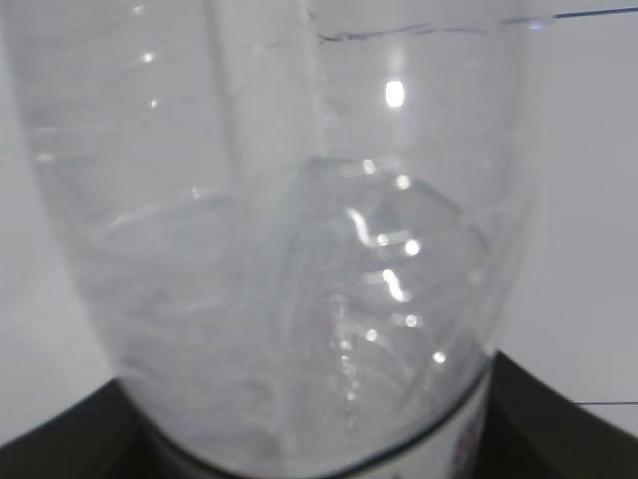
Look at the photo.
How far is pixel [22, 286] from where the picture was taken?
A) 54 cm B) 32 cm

B

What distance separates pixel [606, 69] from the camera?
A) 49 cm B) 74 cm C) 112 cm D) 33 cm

D

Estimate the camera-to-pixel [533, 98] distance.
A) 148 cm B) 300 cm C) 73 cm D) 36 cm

D

